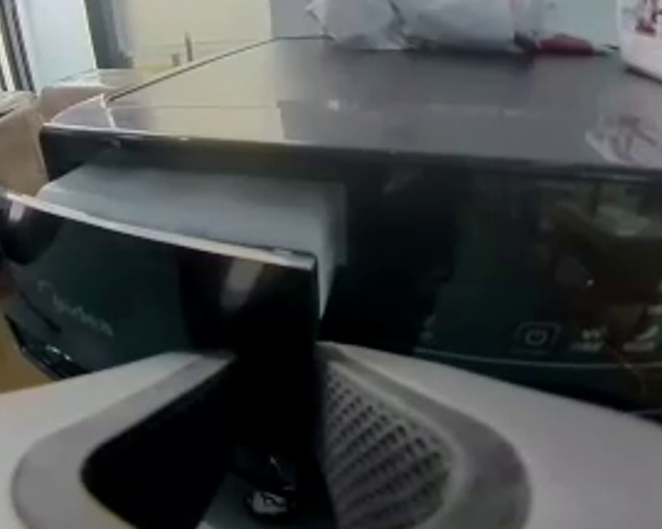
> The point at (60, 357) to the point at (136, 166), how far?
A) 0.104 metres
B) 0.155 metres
A)
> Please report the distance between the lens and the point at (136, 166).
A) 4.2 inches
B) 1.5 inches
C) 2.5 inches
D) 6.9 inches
D)
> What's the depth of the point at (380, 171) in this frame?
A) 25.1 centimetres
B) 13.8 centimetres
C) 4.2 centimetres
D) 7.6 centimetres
B)
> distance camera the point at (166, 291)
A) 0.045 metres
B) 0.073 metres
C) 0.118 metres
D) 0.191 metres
C)
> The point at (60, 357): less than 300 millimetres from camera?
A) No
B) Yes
B)
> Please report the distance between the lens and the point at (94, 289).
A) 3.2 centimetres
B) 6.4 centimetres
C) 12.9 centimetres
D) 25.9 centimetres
C)
